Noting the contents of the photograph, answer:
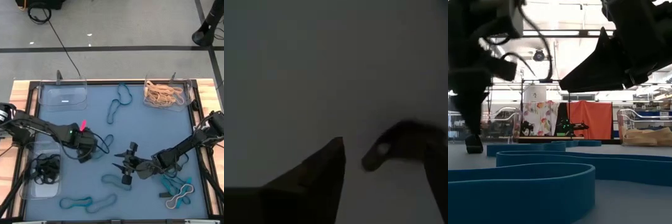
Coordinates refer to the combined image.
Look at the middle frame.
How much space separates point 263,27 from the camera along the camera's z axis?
0.509 feet

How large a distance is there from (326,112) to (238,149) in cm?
8.2

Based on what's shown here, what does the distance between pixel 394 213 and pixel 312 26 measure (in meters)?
0.15

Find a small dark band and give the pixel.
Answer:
(401, 142)

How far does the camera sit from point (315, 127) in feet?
0.50

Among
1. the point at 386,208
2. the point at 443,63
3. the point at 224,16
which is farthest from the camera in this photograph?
the point at 224,16

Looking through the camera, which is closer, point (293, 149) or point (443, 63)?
point (443, 63)

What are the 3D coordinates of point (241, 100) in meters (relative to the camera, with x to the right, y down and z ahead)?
(-0.072, -0.009, 0.169)

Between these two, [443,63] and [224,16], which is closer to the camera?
[443,63]

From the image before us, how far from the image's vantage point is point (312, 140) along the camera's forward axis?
6.08 inches

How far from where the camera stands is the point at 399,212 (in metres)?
0.14

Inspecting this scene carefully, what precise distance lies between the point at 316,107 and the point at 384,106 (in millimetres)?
49

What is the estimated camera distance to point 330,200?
7.8 centimetres

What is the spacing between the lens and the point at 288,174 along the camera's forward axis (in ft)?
0.23

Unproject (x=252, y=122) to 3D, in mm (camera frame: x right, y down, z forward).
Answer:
(-64, 8, 169)

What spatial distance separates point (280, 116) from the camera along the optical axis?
16.0cm

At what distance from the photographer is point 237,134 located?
0.572 feet

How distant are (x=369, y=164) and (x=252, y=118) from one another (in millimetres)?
97
